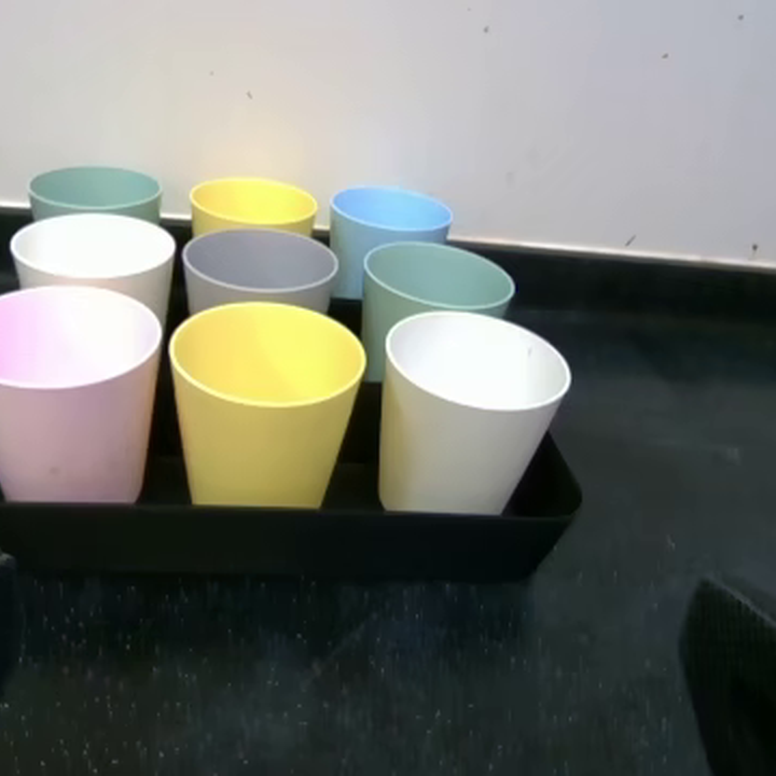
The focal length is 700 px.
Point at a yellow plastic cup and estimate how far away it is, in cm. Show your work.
Position in the image: (270, 363)
Edges: (263, 506), (270, 303)
Apparent span = √((270 − 263)² + (506 − 303)²) = 203 px
Real span ≈ 8.1 cm
Distance from the camera = focal length × real span ÷ apparent span = 700 × 8.1 ÷ 203 = 27.9 cm
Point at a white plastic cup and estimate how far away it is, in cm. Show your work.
Position in the image: (475, 384)
Edges: (469, 512), (480, 316)
Apparent span = √((480 − 469)² + (512 − 316)²) = 196 px
Real span ≈ 8.3 cm
Distance from the camera = focal length × real span ÷ apparent span = 700 × 8.3 ÷ 196 = 29.6 cm
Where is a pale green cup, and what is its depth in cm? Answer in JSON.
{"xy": [423, 276], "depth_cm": 36.5}
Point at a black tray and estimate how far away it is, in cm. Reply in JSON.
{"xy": [154, 537], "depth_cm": 26.4}
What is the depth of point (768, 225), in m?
0.50
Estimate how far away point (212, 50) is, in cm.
40.9
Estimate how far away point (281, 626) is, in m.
0.27
